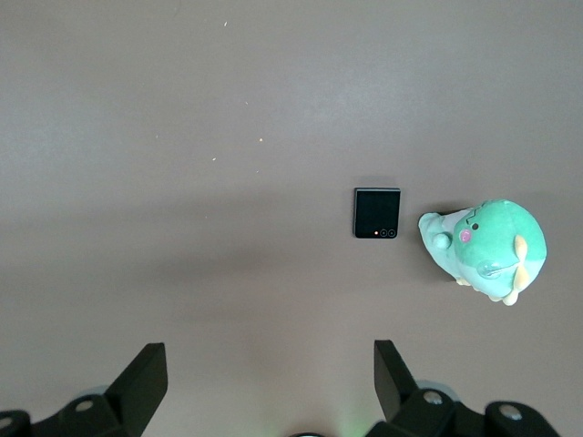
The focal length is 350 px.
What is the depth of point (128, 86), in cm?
55.0
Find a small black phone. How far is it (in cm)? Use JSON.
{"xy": [378, 212], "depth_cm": 57.6}
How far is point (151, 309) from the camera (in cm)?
63.2
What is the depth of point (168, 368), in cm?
65.7
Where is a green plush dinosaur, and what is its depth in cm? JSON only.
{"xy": [487, 248], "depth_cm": 42.4}
